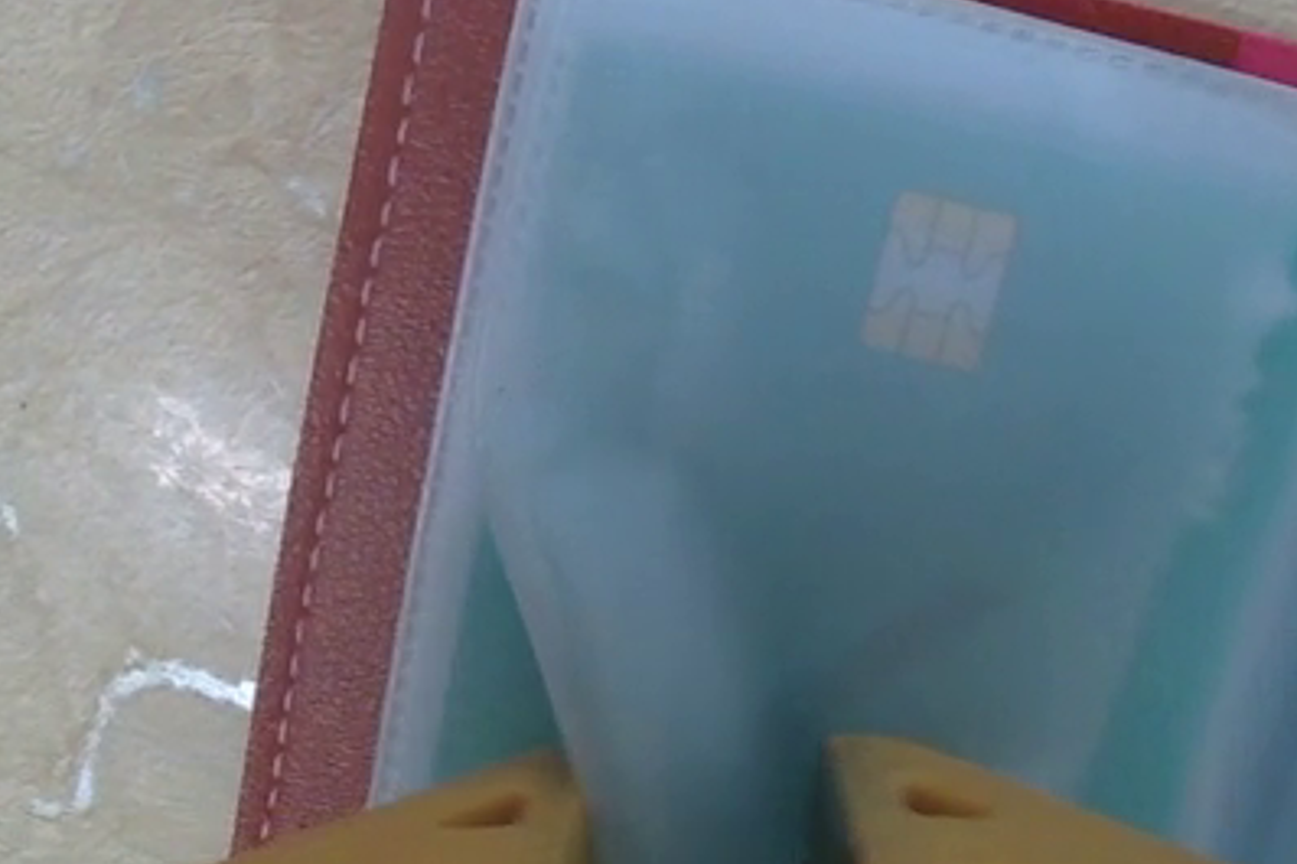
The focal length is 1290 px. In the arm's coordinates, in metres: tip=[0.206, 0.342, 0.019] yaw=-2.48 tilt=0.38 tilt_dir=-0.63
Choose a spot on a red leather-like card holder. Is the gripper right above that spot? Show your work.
Red leather-like card holder: pixel (366, 376)
Spot straight below the gripper: (718, 800)
Offset right in the image ≈ -0.028 m
Offset up in the image ≈ 0.031 m
Image right, in the arm's axes = (cos(yaw), sin(yaw)) = (cos(-2.48), sin(-2.48)) = (-0.789, -0.614)
Image up, in the arm's axes = (-sin(yaw), cos(yaw)) = (0.614, -0.789)
Move = offset right × image right + offset up × image up = -0.028 × (-0.789, -0.614) + 0.031 × (0.614, -0.789) = (0.041, -0.007) m
New position = tip + move = (0.206, 0.342) + (0.041, -0.007) = (0.247, 0.335) m
Length of the move = √(0.041² + (-0.007)²) = 0.042 m
Lined up (within 0.02 m)? 0.042 ≥ 0.02, so no
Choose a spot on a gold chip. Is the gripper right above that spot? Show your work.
Gold chip: pixel (946, 275)
Spot straight below the gripper: (718, 800)
Offset right in the image ≈ 0.016 m
Offset up in the image ≈ 0.038 m
Image right, in the arm's axes = (cos(yaw), sin(yaw)) = (cos(-2.48), sin(-2.48)) = (-0.789, -0.614)
Image up, in the arm's axes = (-sin(yaw), cos(yaw)) = (0.614, -0.789)
Move = offset right × image right + offset up × image up = 0.016 × (-0.789, -0.614) + 0.038 × (0.614, -0.789) = (0.011, -0.040) m
New position = tip + move = (0.206, 0.342) + (0.011, -0.040) = (0.217, 0.302) m
Length of the move = √(0.011² + (-0.040)²) = 0.041 m
Lined up (within 0.02 m)? 0.041 ≥ 0.02, so no
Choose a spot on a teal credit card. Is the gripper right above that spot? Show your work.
Teal credit card: pixel (1041, 441)
Spot straight below the gripper: (718, 800)
Offset right in the image ≈ 0.023 m
Offset up in the image ≈ 0.026 m
Image right, in the arm's axes = (cos(yaw), sin(yaw)) = (cos(-2.48), sin(-2.48)) = (-0.789, -0.614)
Image up, in the arm's axes = (-sin(yaw), cos(yaw)) = (0.614, -0.789)
Move = offset right × image right + offset up × image up = 0.023 × (-0.789, -0.614) + 0.026 × (0.614, -0.789) = (-0.002, -0.035) m
New position = tip + move = (0.206, 0.342) + (-0.002, -0.035) = (0.204, 0.307) m
Length of the move = √((-0.002)² + (-0.035)²) = 0.035 m
Lined up (within 0.02 m)? 0.035 ≥ 0.02, so no
